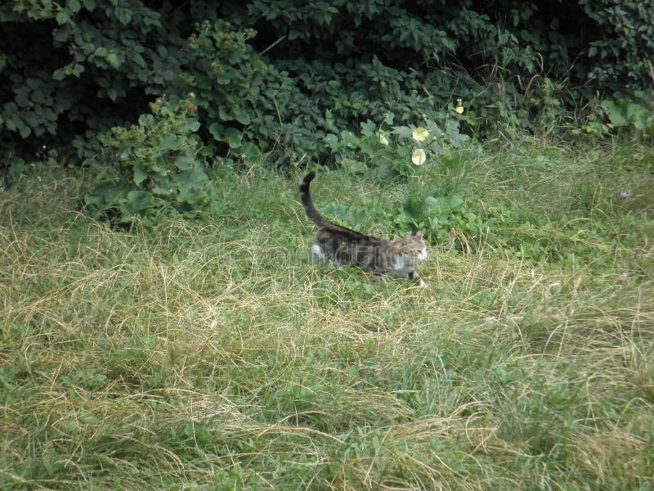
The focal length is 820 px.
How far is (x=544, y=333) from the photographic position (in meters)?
4.47

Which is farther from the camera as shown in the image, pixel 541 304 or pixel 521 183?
pixel 521 183

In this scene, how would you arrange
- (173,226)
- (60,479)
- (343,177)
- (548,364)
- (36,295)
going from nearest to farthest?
(60,479) < (548,364) < (36,295) < (173,226) < (343,177)

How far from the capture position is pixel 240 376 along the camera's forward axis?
4133 mm

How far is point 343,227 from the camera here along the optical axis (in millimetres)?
5945

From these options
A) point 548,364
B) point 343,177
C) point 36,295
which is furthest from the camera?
point 343,177

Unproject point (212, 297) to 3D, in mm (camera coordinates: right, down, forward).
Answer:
(-695, 316, 5004)

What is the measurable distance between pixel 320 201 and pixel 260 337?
7.65 feet

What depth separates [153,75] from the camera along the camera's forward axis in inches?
288

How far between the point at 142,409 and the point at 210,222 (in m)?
2.46

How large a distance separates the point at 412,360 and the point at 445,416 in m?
0.44

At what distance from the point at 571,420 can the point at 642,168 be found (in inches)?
159

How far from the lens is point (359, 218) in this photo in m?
6.15

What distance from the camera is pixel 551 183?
6.66m

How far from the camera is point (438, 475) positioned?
3326 mm

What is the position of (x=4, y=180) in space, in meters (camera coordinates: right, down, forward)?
(-2.82, -0.57, 7.19)

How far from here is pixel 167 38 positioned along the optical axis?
773 centimetres

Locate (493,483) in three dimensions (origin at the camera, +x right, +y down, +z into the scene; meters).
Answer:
(0.67, 0.95, 3.30)

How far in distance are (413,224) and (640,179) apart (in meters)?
1.89

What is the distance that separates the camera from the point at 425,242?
583cm

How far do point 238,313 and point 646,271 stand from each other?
261 centimetres

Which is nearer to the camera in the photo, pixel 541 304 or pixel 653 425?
pixel 653 425

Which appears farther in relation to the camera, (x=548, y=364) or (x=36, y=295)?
(x=36, y=295)
